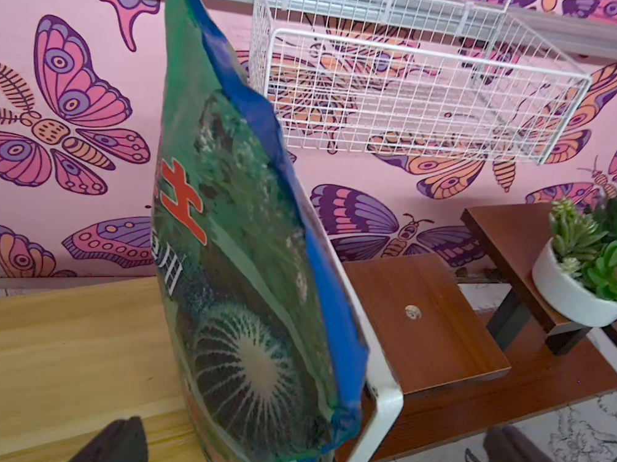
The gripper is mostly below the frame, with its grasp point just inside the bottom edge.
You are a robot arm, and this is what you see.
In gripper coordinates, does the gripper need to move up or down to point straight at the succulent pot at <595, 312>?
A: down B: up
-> A
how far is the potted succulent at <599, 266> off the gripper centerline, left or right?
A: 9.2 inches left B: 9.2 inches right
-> B
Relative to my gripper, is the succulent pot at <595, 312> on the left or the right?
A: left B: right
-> B
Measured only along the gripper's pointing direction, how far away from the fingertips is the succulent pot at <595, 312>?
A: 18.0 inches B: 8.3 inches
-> B
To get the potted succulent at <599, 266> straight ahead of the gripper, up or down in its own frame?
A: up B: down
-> B
